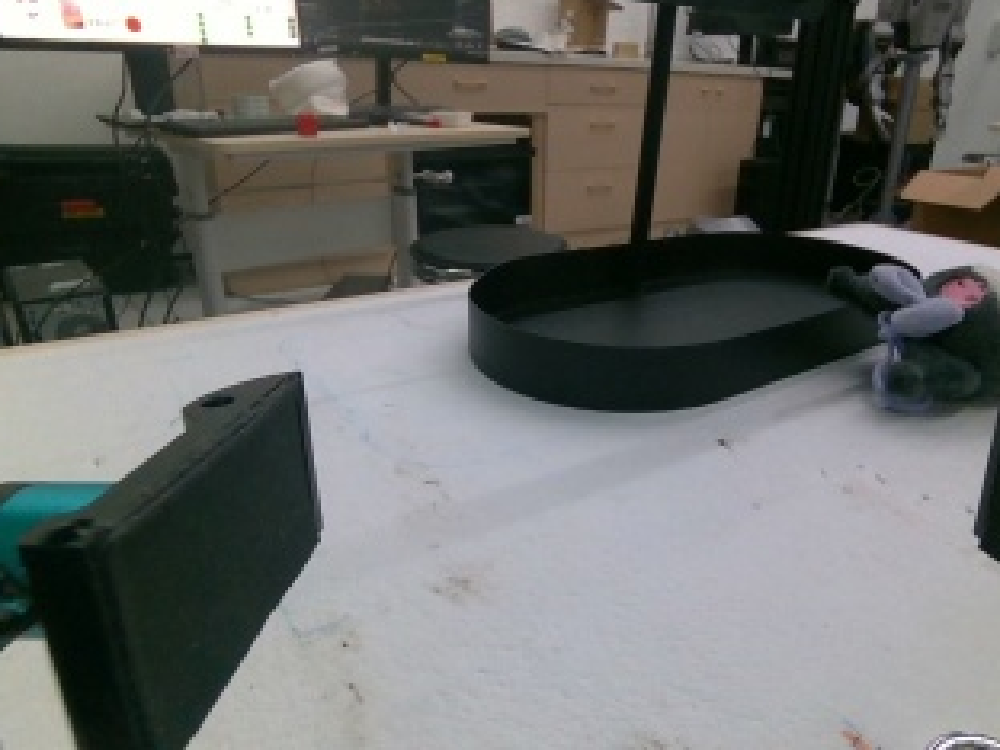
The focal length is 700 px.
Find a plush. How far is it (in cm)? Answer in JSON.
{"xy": [979, 331], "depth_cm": 30.1}
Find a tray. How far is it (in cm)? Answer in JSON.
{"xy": [665, 325], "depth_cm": 40.1}
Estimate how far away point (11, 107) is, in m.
2.452
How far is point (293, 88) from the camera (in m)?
1.648
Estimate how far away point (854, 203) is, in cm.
351.1
